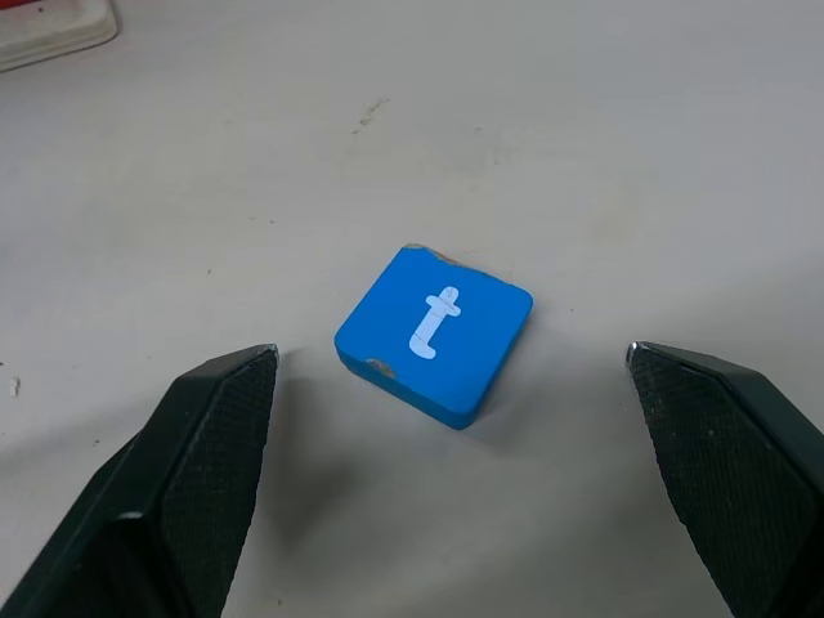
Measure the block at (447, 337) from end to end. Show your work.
True size: about 3.1 cm
Edges: (365, 294), (501, 365)
Apparent size = sqrt((501 - 365)^2 + (365 - 294)^2) = 153 px
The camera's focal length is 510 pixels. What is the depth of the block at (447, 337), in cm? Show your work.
Depth = focal length * true size / apparent size = 510 * 3.1 / 153 = 10.3 cm
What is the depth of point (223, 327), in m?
0.118
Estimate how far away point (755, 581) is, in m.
0.064
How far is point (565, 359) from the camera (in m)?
0.111
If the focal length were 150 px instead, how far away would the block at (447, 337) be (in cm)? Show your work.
Depth = focal length * true size / apparent size = 150 * 3.1 / 153 = 3.0 cm
